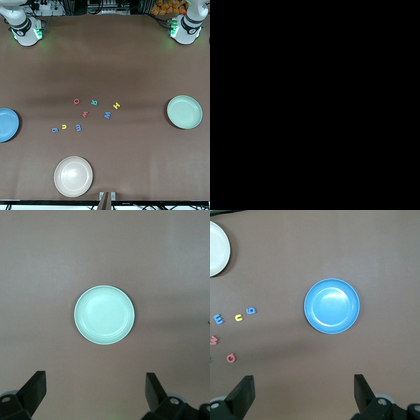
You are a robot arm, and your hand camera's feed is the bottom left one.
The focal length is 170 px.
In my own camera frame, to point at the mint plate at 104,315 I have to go up.
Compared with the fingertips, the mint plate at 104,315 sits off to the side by 0.1 cm right.
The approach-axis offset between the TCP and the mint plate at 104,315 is 42.6 cm.
